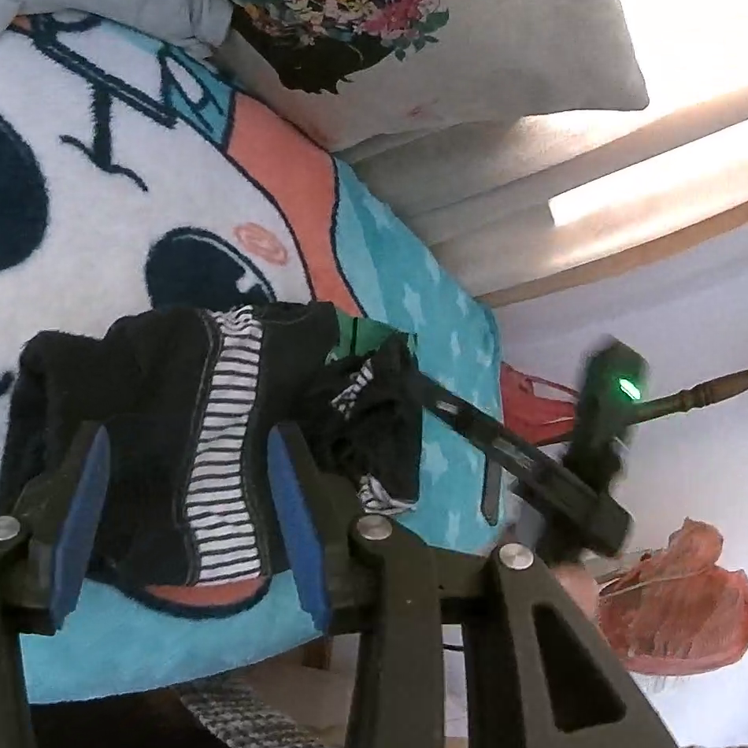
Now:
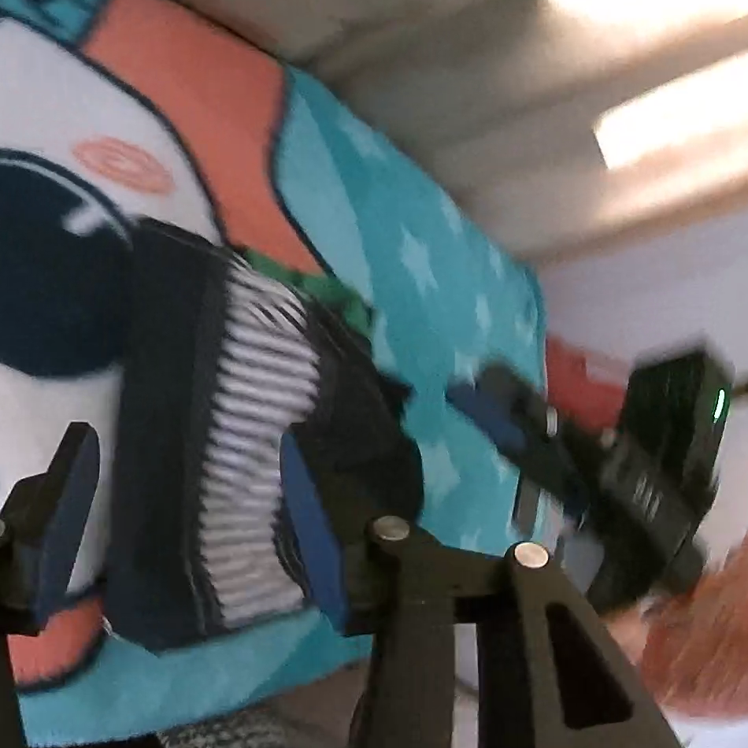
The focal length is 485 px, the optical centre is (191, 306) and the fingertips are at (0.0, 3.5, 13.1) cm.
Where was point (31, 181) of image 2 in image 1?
[215, 254]
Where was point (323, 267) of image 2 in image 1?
[362, 313]
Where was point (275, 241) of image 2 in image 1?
[339, 296]
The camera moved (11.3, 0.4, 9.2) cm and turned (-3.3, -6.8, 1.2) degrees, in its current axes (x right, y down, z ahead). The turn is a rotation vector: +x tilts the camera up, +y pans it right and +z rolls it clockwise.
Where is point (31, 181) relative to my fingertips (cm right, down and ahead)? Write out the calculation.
Same point in image 1: (215, 254)
Lens distortion: small
With the camera's turn undone = (215, 254) rotated by (3.3, 6.8, -1.2) degrees = (272, 224)
Disparity in x = 272 - 31 = 241 px
Pixels from centre = 272 - 191 = 81 px
Depth = (focal length × move right - pixels from centre × move ahead) / disparity = (485 × 11.3 - 81 × 9.2) / 241 = (5480.5 - 745.2) / 241 = 4735.3 / 241 = 19.6 cm
Right of the camera ≈ -6.9 cm
Down from the camera ≈ -5.4 cm
From the fingertips = (right, down, depth) - fingertips = (-6.9, -5.4, 19.6) - (0.0, 3.5, 13.1) = (-6.9, -8.9, 6.5) cm
Between the fingers? no
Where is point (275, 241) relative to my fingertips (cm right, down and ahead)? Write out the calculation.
Same point in image 1: (339, 296)
Lens distortion: small
With the camera's turn undone = (339, 296) rotated by (3.3, 6.8, -1.2) degrees = (405, 263)
Disparity in x = 405 - 275 = 130 px
Pixels from centre = 405 - 191 = 214 px
Depth = (focal length × move right - pixels from centre × move ahead) / disparity = (485 × 11.3 - 214 × 9.2) / 130 = (5480.5 - 1968.8) / 130 = 3511.7 / 130 = 27.0 cm
Right of the camera = (x - centre x) × depth / focal length = (275 - 191) × 27.0 / 485 = 4.7 cm
Down from the camera = (y - centre y) × depth / focal length = (241 - 306) × 27.0 / 485 = -3.6 cm
From the fingertips = (right, down, depth) - fingertips = (4.7, -3.6, 27.0) - (0.0, 3.5, 13.1) = (4.7, -7.1, 13.9) cm
Between the fingers? no
